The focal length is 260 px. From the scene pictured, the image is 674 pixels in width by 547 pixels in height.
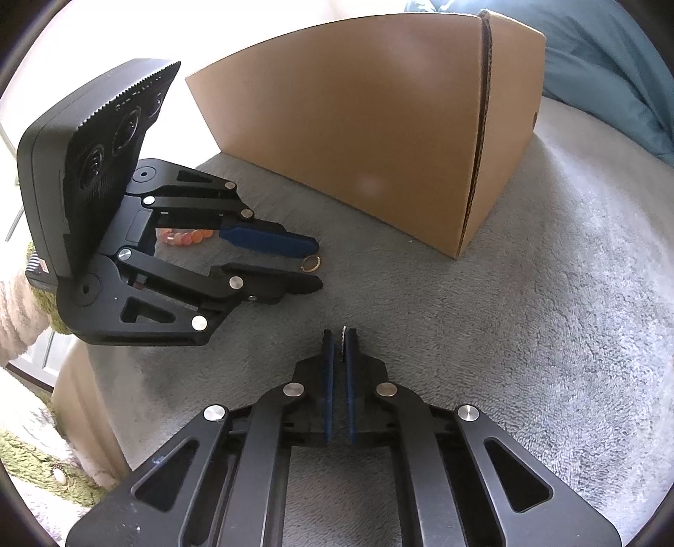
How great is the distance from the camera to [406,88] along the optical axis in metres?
0.071

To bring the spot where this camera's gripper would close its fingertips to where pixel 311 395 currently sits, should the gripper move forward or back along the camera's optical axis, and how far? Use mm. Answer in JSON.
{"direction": "back", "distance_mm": 49}

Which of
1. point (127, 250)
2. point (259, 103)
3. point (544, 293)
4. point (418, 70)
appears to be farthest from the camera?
point (259, 103)

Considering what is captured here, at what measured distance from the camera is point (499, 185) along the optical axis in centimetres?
13.4

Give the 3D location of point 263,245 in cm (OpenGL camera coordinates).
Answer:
(-4.5, 1.8, -14.1)

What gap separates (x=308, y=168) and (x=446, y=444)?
16.9 centimetres

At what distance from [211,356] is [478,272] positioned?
156mm

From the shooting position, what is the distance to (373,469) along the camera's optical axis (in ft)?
0.291

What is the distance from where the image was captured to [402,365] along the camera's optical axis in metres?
0.112

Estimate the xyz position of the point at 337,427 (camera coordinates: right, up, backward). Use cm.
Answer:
(-0.3, -6.5, -9.9)

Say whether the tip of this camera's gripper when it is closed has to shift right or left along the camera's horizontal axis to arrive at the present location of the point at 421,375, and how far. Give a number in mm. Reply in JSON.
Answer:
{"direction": "right", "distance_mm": 33}

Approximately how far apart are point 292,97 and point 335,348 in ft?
0.431

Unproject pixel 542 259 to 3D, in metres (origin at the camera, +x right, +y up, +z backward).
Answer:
(0.117, 0.010, -0.121)

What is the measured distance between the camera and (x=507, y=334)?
0.107 metres

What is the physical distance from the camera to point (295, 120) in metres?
0.128

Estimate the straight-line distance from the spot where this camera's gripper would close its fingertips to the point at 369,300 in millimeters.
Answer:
27

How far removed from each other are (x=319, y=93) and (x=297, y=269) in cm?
9.7

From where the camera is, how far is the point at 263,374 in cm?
12.1

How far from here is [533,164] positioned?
0.529 feet

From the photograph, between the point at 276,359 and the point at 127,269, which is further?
the point at 276,359

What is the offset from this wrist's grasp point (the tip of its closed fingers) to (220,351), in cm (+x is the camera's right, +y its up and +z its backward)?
(-7.1, -0.5, -0.2)

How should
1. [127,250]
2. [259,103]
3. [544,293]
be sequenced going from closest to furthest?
[127,250]
[544,293]
[259,103]

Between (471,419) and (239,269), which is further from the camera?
(239,269)

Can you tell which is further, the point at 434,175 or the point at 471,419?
the point at 434,175

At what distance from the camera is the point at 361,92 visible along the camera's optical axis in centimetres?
8.4

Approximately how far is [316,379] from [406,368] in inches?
1.76
